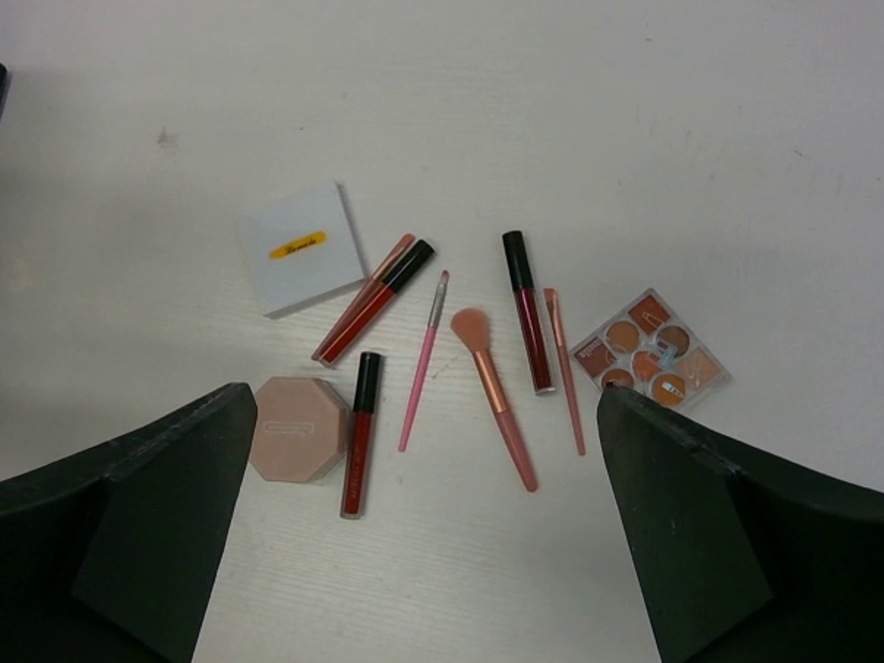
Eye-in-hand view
Prompt: When pixel columns are numbered from the right, which object has the smaller column index, the thin pink brush at pixel <442, 287> or the eyeshadow palette at pixel <643, 350>?
Response: The eyeshadow palette

Prompt: To make the eyeshadow palette at pixel <643, 350>'s bounding box enclose the thin pink brush at pixel <442, 287> as well, do you extend it on the left or right side?
Response: Left

